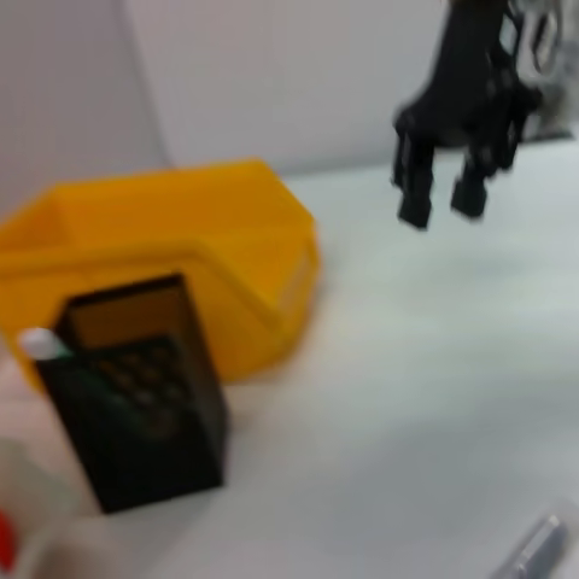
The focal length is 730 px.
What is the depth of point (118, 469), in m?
0.409
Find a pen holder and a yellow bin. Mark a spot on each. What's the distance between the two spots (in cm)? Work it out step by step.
Pen holder: pixel (135, 392), depth ≈ 37.8 cm
Yellow bin: pixel (226, 226), depth ≈ 59.3 cm
Difference across the image ≈ 10.5 cm
Depth difference = 59.3 - 37.8 = 21.5 cm
Total distance = √(difference across the image² + depth difference²) = √(10.5² + 21.5²) = 23.9 cm
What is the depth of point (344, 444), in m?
0.433
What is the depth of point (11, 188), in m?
0.642
